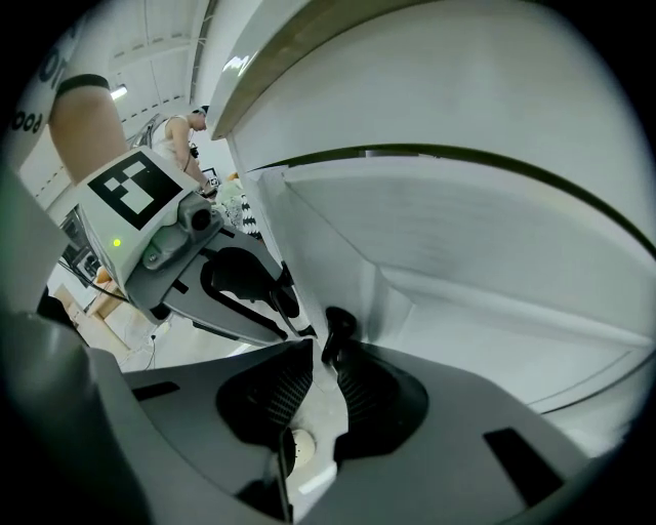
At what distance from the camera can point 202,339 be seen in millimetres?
726

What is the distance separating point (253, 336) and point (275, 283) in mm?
54

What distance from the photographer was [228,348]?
0.67 meters

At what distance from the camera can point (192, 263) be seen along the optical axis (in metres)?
0.10

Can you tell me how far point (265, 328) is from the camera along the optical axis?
115 millimetres

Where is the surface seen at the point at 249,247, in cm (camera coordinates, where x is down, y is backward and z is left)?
(-1.6, -14.1, 7.4)

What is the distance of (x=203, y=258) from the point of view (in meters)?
0.11

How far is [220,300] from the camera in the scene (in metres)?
0.10

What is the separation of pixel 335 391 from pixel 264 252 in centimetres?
60.3

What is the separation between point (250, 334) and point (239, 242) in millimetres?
84

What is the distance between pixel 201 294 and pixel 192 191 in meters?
0.08

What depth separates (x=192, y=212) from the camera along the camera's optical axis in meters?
0.09

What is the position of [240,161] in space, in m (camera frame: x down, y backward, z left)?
(-0.210, -0.258, 0.173)

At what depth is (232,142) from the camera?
0.25 m

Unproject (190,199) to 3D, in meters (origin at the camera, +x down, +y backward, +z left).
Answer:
(-0.050, -0.091, 0.104)

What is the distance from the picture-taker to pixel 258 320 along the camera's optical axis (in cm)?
11.5
